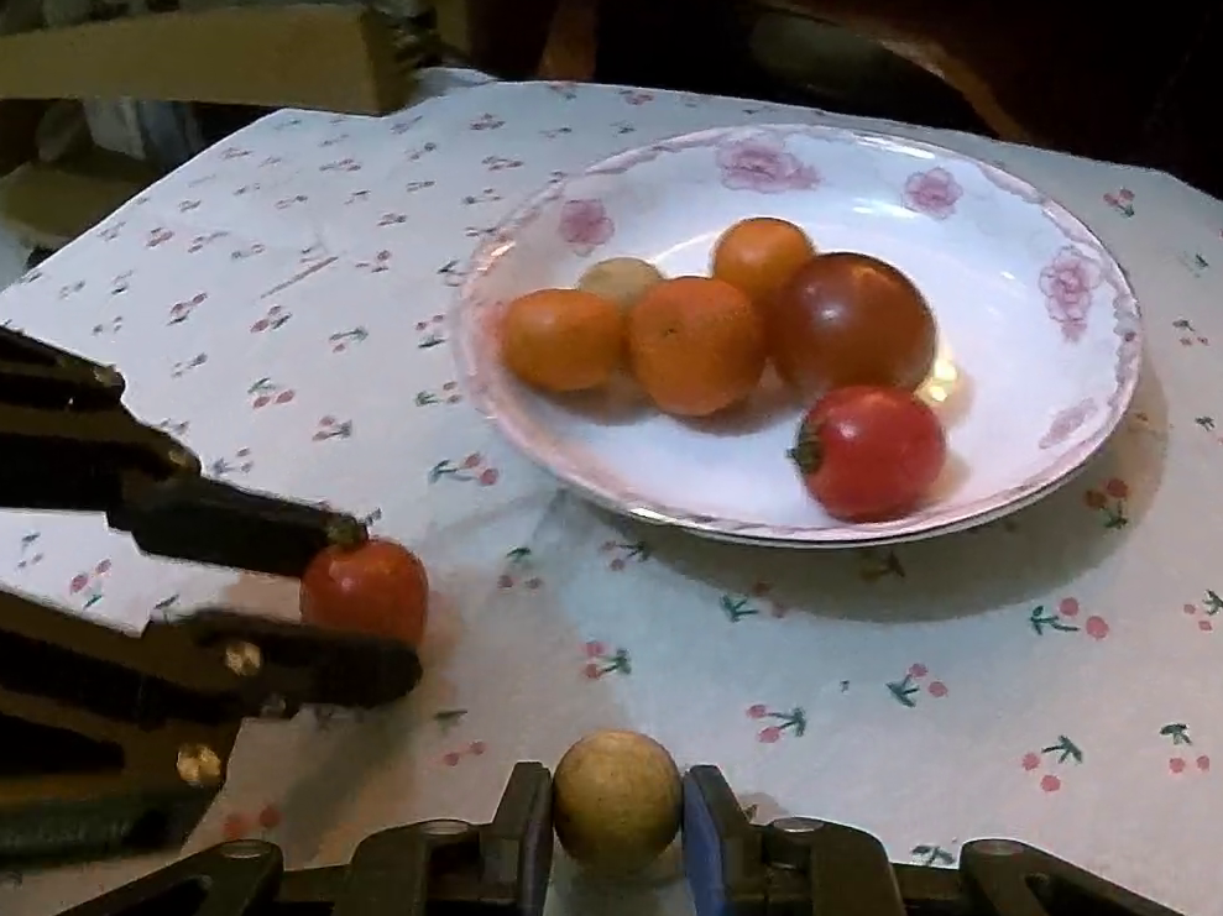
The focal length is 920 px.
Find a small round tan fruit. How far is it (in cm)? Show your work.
Pixel: (618, 817)
Endpoints: (618, 729), (618, 880)
Apparent span = 880 - 729 = 151 px
Real span ≈ 2.4 cm
Distance = focal length * real span / apparent span = 920 * 2.4 / 151 = 14.6 cm
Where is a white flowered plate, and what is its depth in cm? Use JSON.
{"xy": [1010, 188], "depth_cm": 24.3}
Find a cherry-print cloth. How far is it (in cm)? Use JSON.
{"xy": [1171, 684], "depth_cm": 17.4}
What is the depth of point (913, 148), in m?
0.26
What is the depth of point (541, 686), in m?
0.19
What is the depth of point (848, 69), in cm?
39.0
